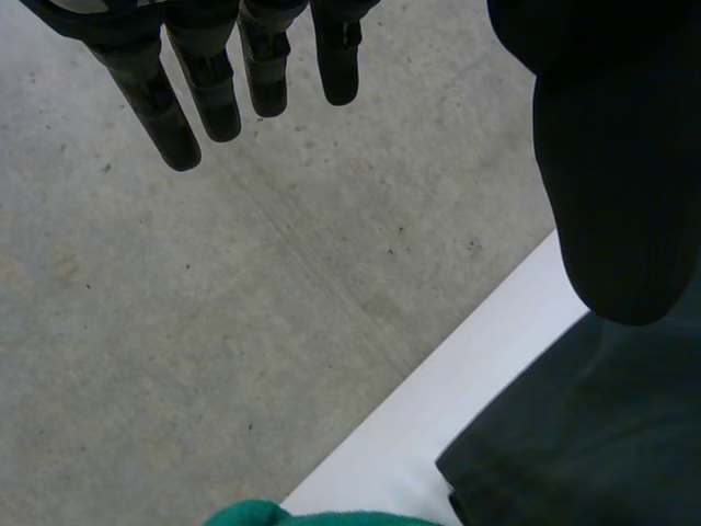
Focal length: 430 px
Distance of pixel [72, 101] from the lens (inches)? 22.6in
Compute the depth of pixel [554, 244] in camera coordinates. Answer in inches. 25.1in
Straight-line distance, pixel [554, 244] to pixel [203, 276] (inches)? 20.0in
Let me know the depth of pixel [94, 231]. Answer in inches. 21.9in
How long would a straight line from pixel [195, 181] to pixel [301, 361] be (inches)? 11.4in
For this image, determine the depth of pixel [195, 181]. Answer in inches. 23.4in
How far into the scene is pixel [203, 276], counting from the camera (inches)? 22.8in
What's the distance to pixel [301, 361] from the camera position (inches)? 23.3in
